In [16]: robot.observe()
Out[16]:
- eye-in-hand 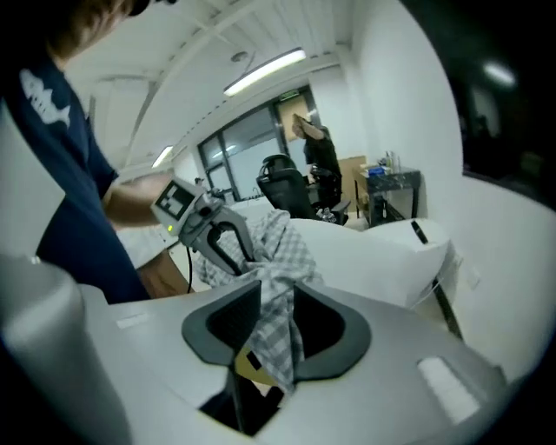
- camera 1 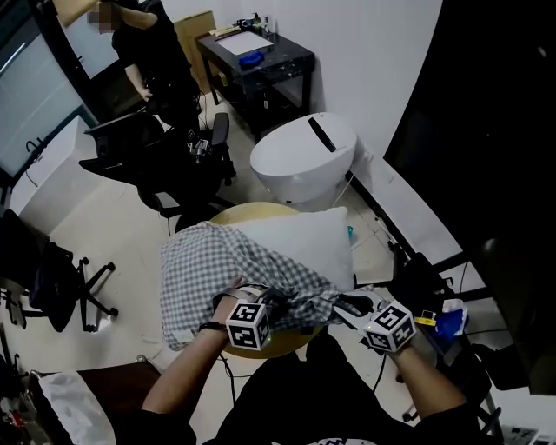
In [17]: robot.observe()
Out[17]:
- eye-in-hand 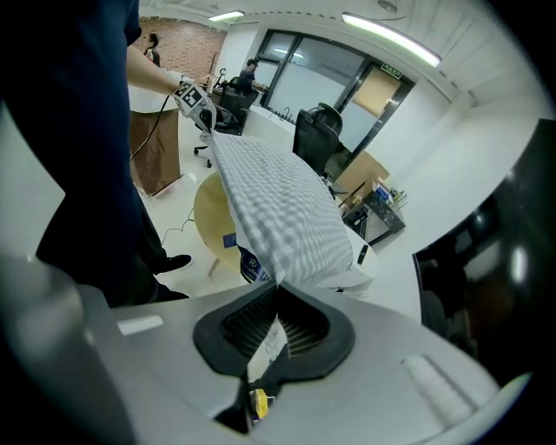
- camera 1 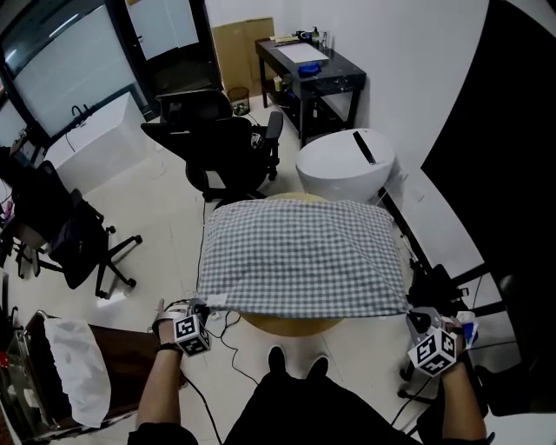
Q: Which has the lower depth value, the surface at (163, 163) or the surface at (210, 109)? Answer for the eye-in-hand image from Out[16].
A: The surface at (210, 109).
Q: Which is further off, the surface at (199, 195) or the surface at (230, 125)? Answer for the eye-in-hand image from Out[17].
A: The surface at (230, 125).
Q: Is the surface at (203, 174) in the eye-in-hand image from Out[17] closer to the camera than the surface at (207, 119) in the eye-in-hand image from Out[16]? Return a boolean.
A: True
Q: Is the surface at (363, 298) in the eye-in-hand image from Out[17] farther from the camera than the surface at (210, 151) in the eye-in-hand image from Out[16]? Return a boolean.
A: False
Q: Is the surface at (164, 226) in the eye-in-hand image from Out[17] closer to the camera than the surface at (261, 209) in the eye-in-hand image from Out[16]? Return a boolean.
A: True
